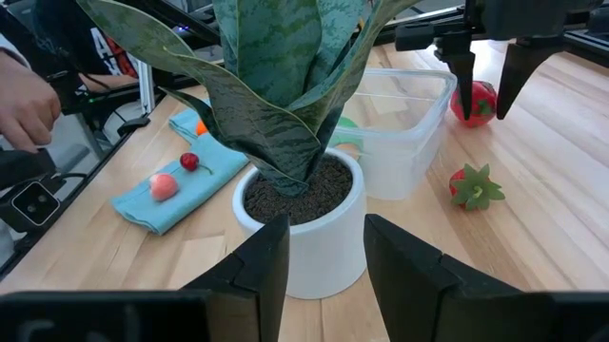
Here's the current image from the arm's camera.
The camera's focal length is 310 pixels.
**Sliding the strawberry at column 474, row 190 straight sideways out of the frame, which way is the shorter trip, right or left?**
Right

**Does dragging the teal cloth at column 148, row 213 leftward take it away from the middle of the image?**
Yes

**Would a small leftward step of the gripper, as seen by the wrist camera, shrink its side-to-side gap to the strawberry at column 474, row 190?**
No

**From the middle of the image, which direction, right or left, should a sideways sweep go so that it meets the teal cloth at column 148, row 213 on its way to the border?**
Left

